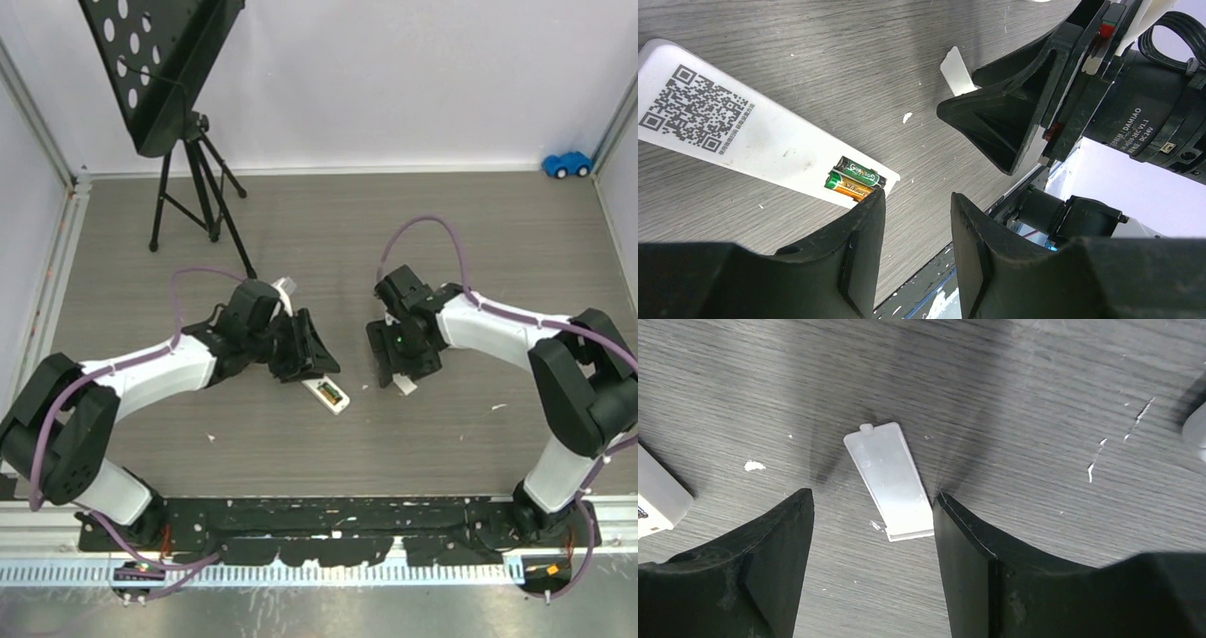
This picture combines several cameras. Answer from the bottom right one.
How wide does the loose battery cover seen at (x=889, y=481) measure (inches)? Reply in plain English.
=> Just about 1.0 in.
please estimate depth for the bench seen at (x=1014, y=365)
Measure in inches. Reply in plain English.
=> About 4.4 in.
